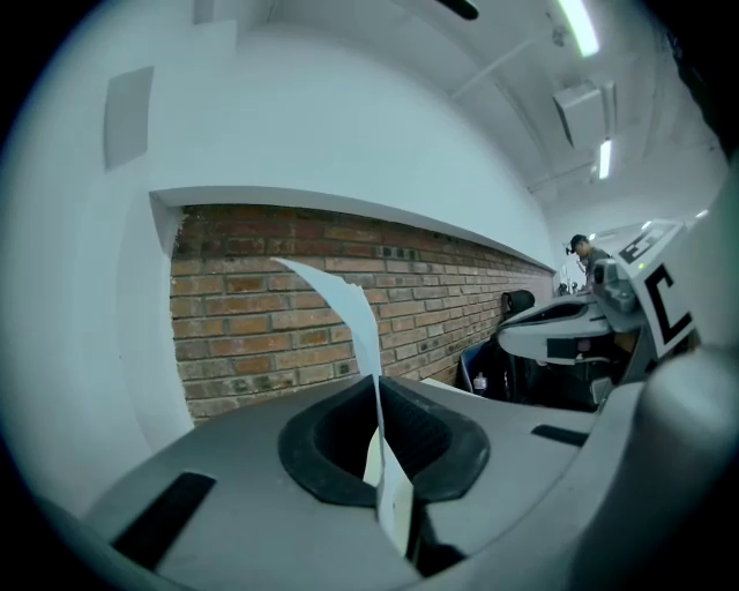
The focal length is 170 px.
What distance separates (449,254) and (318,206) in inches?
28.15

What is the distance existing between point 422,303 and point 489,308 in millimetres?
656

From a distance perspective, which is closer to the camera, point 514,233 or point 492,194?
point 492,194

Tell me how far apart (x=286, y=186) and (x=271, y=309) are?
342 millimetres

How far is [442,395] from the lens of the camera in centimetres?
7.6

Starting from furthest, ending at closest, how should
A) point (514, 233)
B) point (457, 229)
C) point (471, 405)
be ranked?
point (514, 233), point (457, 229), point (471, 405)

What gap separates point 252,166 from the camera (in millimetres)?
327

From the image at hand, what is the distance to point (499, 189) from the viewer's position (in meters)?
1.148

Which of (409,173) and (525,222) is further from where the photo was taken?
(525,222)

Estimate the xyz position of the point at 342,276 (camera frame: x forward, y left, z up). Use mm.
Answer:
(589, 102, 59)

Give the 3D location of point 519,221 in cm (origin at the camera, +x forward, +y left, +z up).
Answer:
(133.0, -143.0, 70.8)

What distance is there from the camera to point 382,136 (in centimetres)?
54.4

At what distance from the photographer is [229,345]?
0.398 m

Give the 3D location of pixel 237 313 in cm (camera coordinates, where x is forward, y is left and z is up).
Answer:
(41.9, 38.1, -5.6)

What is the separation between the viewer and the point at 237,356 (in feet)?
1.328

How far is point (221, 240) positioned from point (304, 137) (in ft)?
1.284

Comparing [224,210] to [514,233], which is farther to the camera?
[514,233]

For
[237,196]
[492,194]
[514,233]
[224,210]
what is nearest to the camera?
[237,196]

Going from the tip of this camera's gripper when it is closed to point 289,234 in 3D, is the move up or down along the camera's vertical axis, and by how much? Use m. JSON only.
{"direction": "up", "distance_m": 0.241}

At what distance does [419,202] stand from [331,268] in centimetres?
40.6

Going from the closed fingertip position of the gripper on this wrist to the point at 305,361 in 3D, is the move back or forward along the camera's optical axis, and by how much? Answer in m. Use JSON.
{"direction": "forward", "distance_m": 0.388}

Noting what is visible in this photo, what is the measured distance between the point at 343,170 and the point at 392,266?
1.274ft

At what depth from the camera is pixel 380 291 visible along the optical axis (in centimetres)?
65.6

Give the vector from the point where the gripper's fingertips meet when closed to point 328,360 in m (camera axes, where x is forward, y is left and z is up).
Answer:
(0.423, 0.149, -0.164)

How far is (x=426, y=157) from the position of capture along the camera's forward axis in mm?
664

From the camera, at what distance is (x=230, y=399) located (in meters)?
0.374

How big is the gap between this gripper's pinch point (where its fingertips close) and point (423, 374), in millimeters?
718
